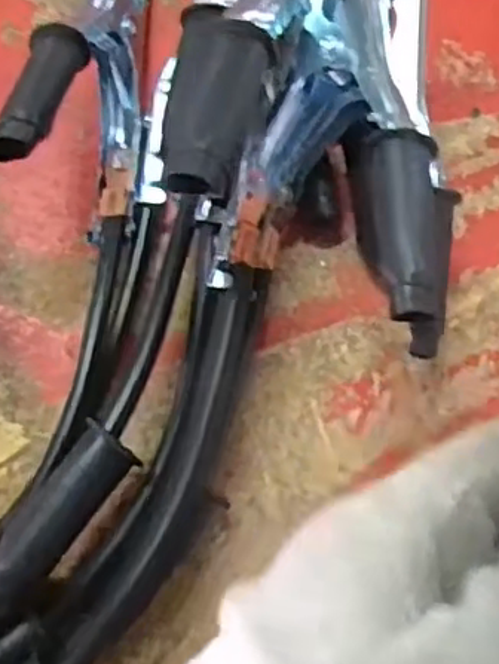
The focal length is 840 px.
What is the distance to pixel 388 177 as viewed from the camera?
26.3cm

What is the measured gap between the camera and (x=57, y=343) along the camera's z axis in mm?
335

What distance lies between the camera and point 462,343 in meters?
0.34

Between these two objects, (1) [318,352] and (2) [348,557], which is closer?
(2) [348,557]

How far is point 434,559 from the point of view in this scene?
207mm

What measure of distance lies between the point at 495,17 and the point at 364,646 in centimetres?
30.0

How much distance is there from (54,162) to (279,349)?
0.13 m

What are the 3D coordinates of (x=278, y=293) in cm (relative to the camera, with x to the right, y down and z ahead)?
(1.2, -1.6, 34.3)

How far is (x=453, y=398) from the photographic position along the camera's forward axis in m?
0.34

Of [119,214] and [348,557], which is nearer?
[348,557]

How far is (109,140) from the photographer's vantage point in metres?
0.35

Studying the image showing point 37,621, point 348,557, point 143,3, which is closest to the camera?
point 348,557

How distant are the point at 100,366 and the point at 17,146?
8.8 cm

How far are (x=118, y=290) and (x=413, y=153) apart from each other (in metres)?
0.13

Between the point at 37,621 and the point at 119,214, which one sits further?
the point at 119,214

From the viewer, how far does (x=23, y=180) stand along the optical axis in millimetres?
352

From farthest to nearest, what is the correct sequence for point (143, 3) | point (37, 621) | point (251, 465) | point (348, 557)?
point (143, 3)
point (251, 465)
point (37, 621)
point (348, 557)

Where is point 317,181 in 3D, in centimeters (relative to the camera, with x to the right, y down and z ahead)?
(2.7, -6.1, 34.0)

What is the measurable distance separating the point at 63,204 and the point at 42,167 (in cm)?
2.1

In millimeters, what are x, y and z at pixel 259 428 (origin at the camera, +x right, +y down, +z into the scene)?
(3, 36, 330)

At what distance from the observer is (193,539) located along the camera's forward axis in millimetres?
311

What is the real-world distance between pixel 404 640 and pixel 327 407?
0.14m

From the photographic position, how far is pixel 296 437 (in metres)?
0.33
